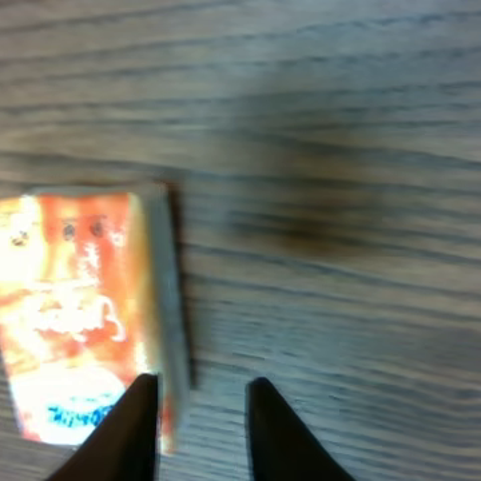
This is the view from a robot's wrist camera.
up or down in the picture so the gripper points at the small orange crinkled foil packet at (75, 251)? up
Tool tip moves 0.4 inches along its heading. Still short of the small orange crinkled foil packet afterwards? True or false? true
